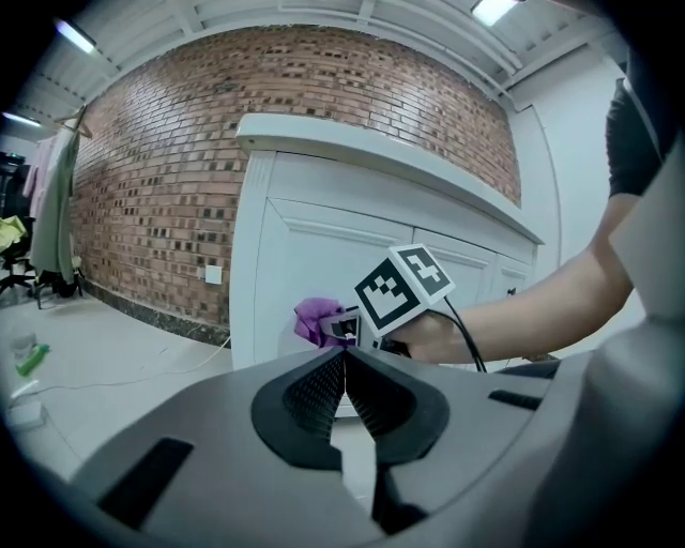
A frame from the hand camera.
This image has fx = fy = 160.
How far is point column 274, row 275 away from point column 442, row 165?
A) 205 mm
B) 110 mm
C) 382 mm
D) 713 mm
C) 382 mm
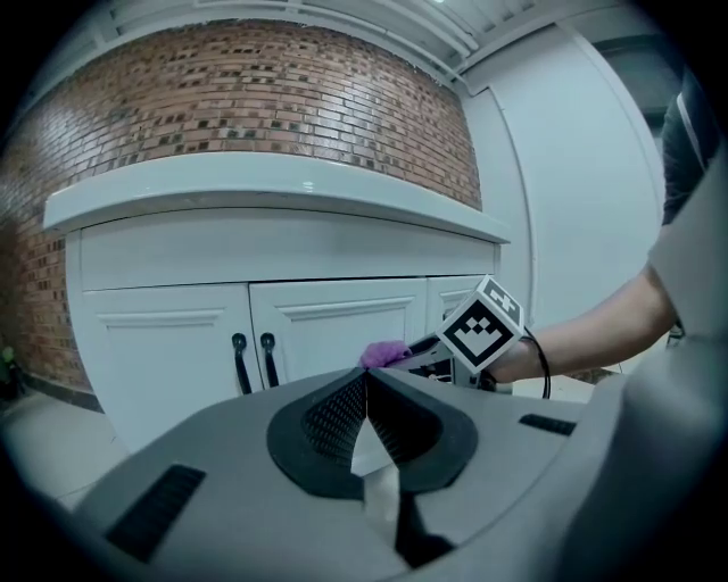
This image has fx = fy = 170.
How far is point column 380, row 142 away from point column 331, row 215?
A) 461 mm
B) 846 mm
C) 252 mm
B) 846 mm
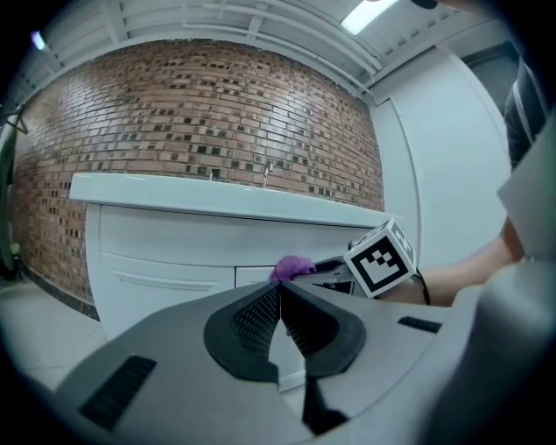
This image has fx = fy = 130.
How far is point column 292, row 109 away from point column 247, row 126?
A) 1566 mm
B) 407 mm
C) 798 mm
B) 407 mm
